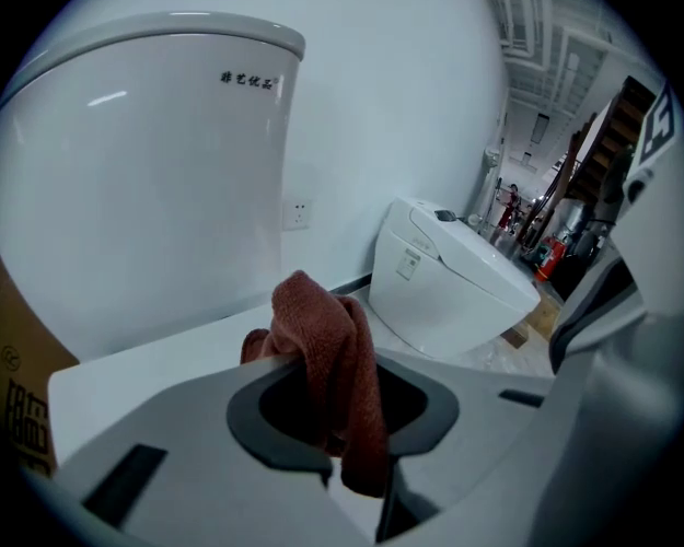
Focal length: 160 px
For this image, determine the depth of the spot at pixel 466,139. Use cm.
approx. 80.2 centimetres

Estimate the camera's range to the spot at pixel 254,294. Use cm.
approx. 20.2 centimetres

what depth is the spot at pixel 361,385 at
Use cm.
approx. 7.1 centimetres

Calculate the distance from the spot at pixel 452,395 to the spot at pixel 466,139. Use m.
approx. 1.509 metres

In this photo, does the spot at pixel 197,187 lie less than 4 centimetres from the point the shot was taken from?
no

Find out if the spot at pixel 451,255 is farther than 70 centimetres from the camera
no

